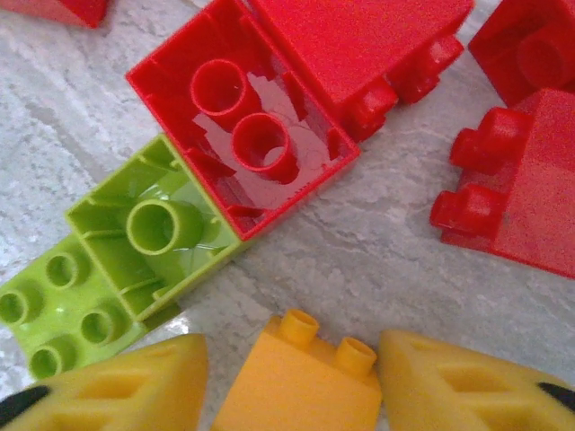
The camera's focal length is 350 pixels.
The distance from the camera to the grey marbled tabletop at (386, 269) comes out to 9.5 centimeters.
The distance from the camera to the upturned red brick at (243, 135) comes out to 8.0 centimeters.
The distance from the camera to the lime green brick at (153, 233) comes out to 8.8 centimeters.
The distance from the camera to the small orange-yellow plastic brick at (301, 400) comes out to 7.5 centimeters.
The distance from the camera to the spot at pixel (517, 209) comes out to 6.2 centimeters.
